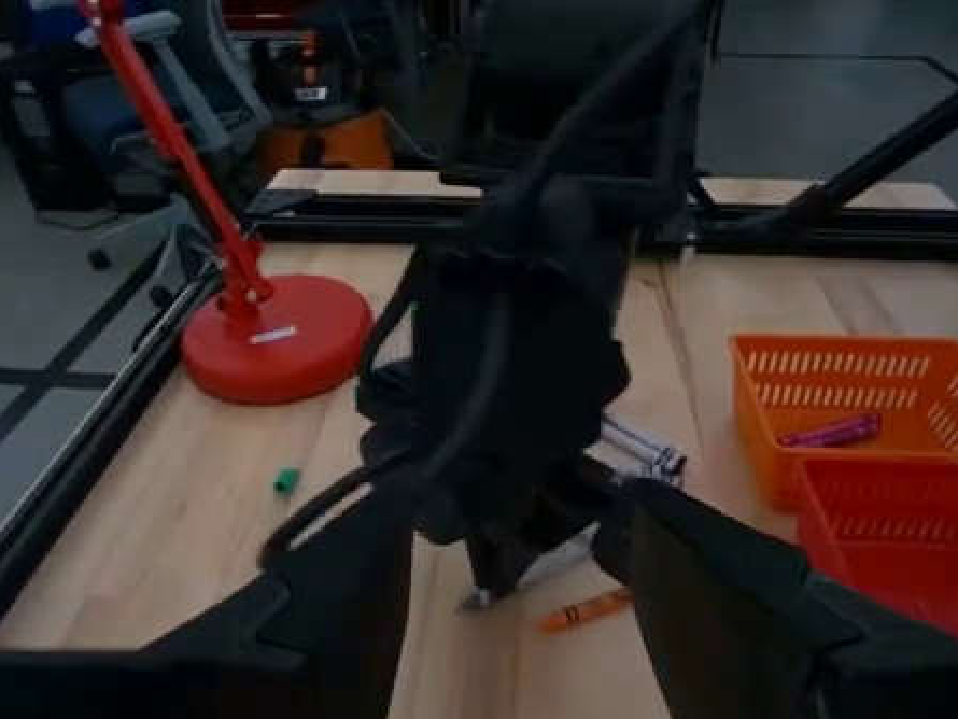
Which of the purple crayon seen at (862, 427) and the orange crayon seen at (614, 601) is closer to the fingertips of the robot arm? Return JSON. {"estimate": "orange crayon"}
What's the approach distance from the fingertips to the orange basket seen at (814, 379)? (Unit: centimetres) Round it. Return JSON. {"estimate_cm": 35}
Say whether the arm needs to shift left or right to align with the orange basket seen at (814, 379). Return JSON. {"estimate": "right"}
